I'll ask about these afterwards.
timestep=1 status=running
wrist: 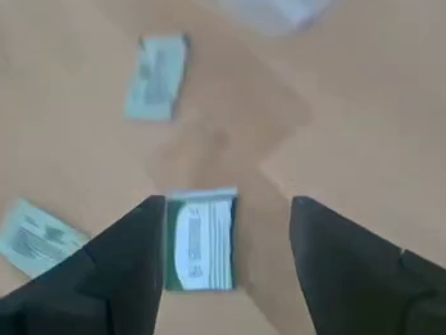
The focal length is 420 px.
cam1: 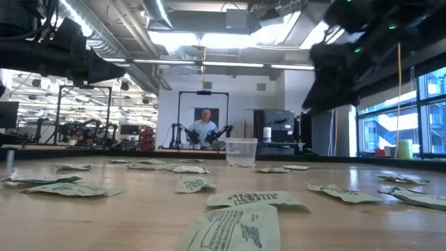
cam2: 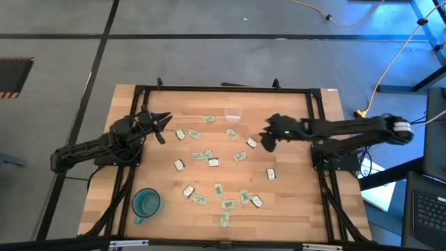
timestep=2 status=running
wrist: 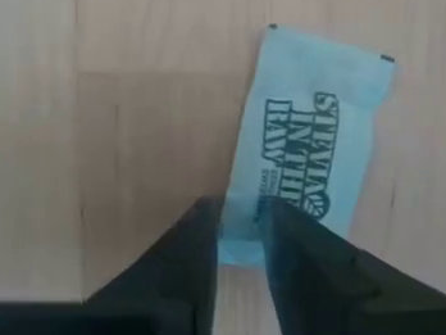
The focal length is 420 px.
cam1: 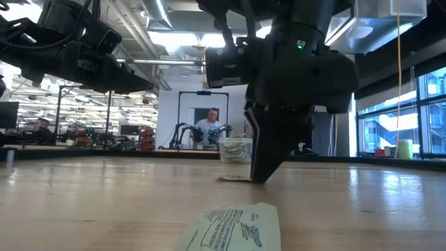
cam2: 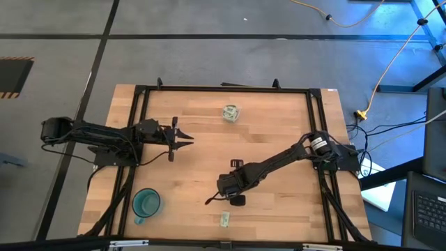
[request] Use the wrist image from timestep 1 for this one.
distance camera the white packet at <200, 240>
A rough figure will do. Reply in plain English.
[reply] The distance from the camera to the white packet at <200, 240> is 8 in.
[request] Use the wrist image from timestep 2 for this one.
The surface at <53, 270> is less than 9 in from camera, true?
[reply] Yes
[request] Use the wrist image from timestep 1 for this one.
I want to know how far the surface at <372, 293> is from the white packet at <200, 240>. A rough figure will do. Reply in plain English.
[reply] A straight line from the surface at <372, 293> to the white packet at <200, 240> would be 6 in long.
